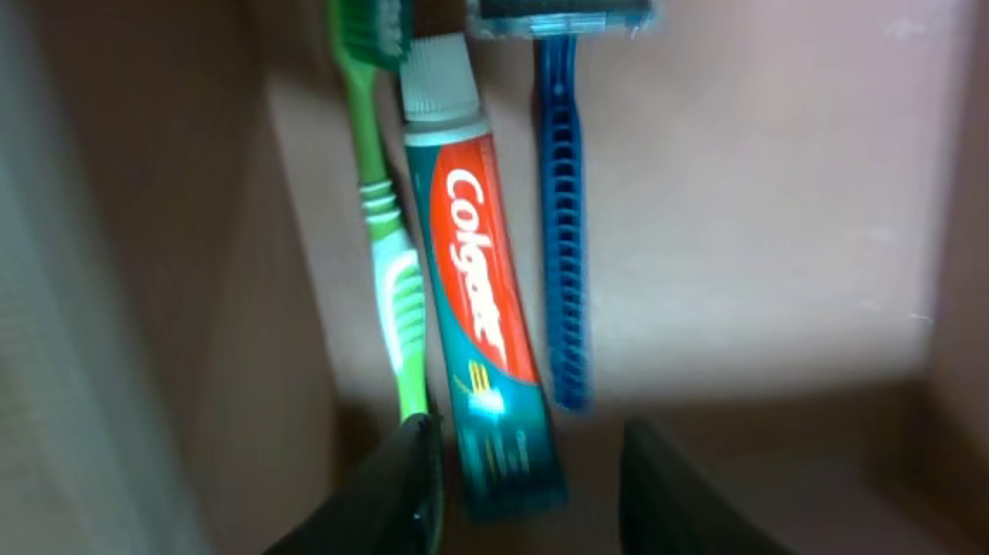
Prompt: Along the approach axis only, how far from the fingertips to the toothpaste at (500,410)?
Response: Estimated 5.7 cm.

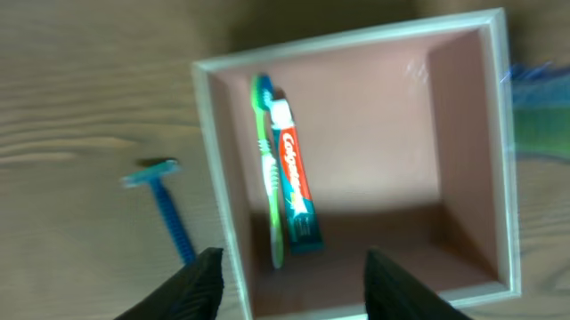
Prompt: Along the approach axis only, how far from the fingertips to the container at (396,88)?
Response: Estimated 20.1 cm.

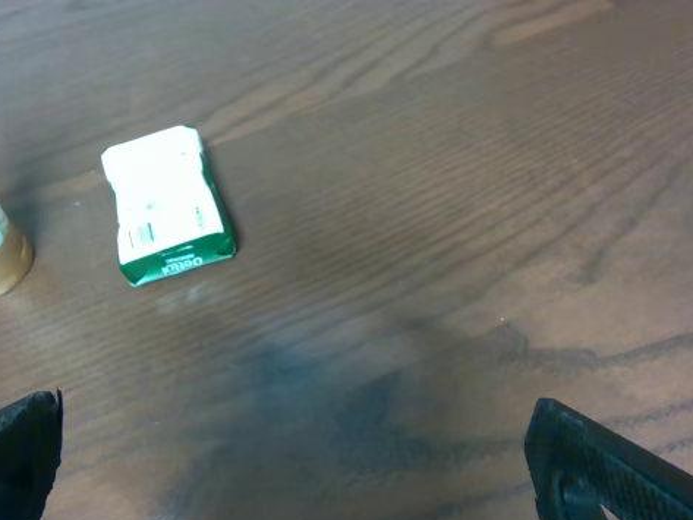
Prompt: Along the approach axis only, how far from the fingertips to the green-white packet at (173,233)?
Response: Estimated 14.7 cm.

